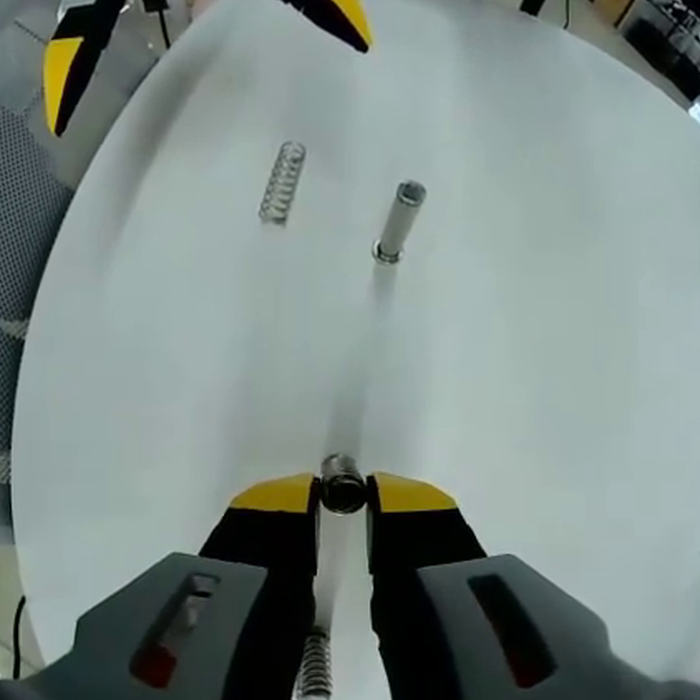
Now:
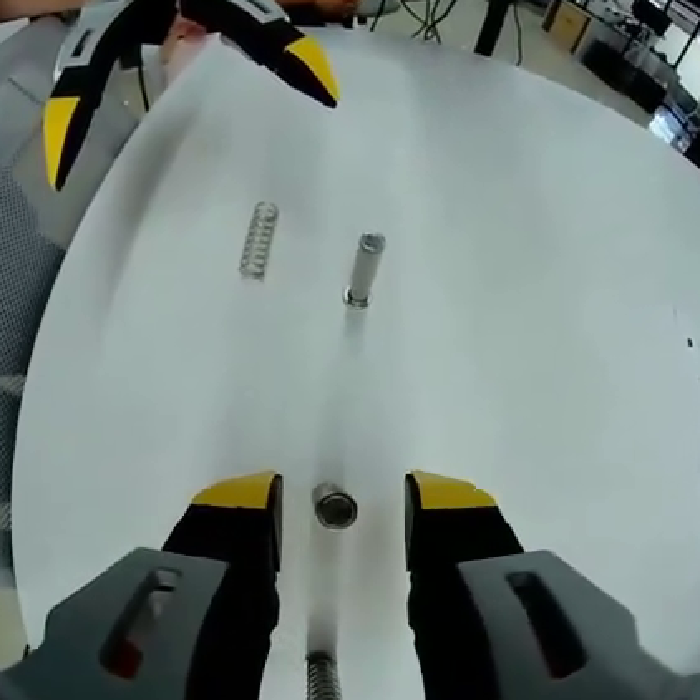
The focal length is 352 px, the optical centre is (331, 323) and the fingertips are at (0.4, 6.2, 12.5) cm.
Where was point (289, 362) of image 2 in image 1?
[309, 319]
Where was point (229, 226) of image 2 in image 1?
[251, 166]
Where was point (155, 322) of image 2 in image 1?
[165, 268]
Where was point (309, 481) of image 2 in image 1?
[321, 452]
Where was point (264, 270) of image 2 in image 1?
[287, 215]
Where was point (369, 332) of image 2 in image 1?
[398, 291]
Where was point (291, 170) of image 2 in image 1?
[320, 110]
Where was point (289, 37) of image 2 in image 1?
out of view
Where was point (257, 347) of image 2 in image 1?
[275, 300]
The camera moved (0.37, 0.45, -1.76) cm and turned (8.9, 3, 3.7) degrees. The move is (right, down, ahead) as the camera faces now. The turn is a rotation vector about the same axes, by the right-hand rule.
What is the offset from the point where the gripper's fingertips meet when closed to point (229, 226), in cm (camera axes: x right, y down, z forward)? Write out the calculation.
Match in image 1: (251, 166)
Lens distortion: too large to triangulate
Estimated depth ≈ 22.7 cm
Right of the camera ≈ -7.0 cm
Down from the camera ≈ -6.6 cm
Offset = (right, down, depth) - fingertips = (-7.0, -6.6, 22.7) - (0.4, 6.2, 12.5) = (-7.4, -12.8, 10.2) cm
Between the fingers? no
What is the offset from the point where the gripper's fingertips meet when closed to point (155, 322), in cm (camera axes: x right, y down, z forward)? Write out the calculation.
Match in image 1: (165, 268)
Lens distortion: too large to triangulate
Estimated depth ≈ 19.5 cm
Right of the camera ≈ -10.7 cm
Down from the camera ≈ -0.1 cm
Offset = (right, down, depth) - fingertips = (-10.7, -0.1, 19.5) - (0.4, 6.2, 12.5) = (-11.1, -6.3, 7.0) cm
Between the fingers? no
